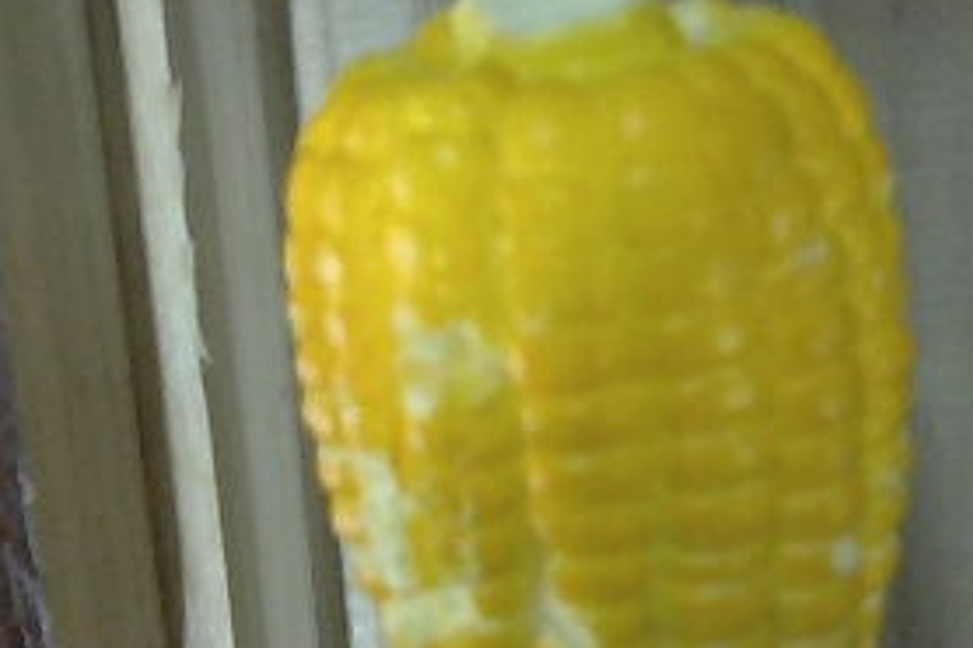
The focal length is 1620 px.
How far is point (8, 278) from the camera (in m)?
0.168
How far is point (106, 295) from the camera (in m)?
0.188
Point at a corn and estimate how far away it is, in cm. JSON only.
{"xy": [589, 257], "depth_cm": 11.0}
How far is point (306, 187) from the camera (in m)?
0.122
